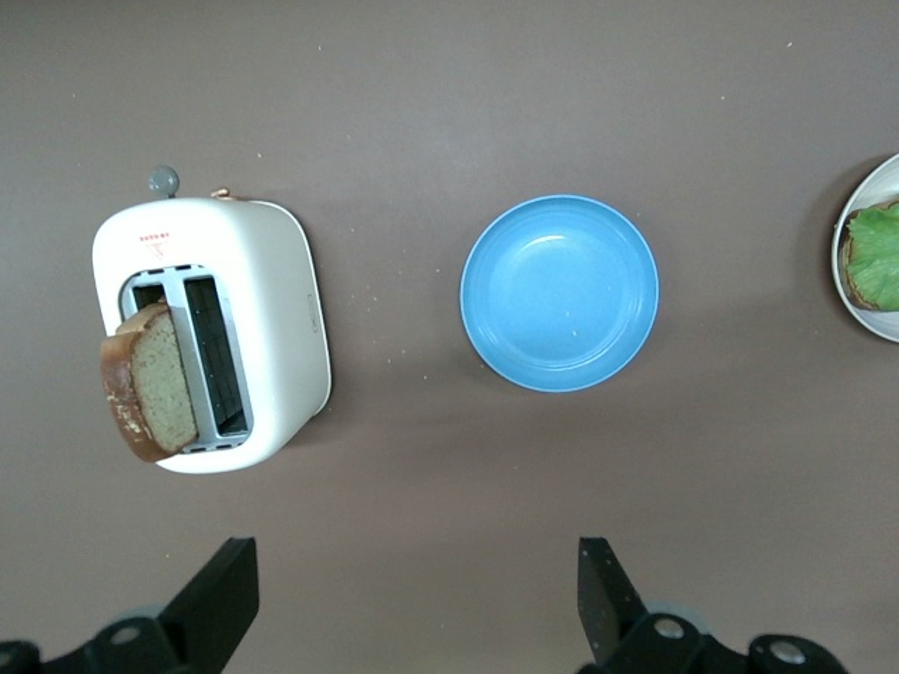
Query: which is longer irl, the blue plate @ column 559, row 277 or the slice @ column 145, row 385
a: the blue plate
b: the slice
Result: a
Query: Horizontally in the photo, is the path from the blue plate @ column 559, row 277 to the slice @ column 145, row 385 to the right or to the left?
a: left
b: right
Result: a
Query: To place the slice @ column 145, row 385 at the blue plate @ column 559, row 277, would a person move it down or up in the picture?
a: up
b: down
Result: a
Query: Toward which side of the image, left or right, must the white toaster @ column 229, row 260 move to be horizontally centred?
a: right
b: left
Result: a
